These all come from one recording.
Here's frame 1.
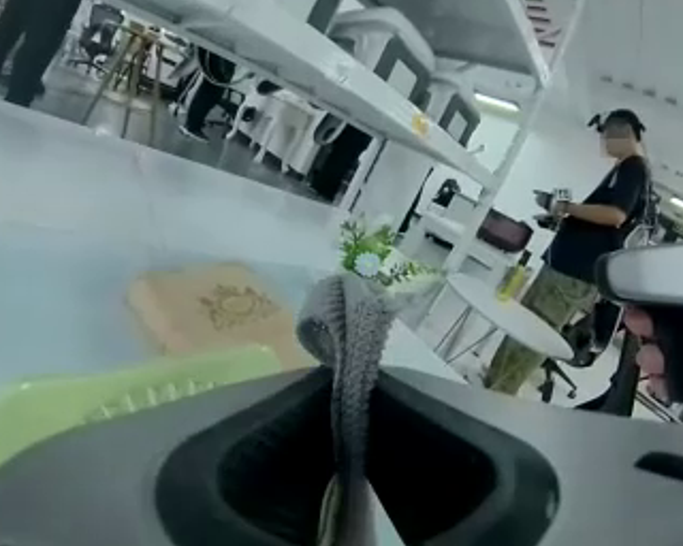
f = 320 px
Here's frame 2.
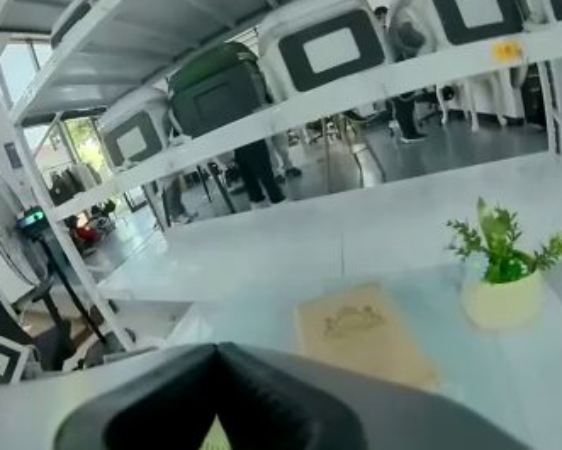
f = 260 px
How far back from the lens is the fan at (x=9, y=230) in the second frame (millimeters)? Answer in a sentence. From where the picture was taken, the fan at (x=9, y=230) in the second frame is about 947 millimeters away.
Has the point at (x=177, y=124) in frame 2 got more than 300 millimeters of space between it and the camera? Yes.
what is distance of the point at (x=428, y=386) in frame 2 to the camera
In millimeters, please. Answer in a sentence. The point at (x=428, y=386) in frame 2 is at a depth of 266 millimeters.
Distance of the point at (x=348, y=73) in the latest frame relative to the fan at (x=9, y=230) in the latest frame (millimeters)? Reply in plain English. Straight-line distance, the fan at (x=9, y=230) in the latest frame to the point at (x=348, y=73) in the latest frame: 1792 millimeters.
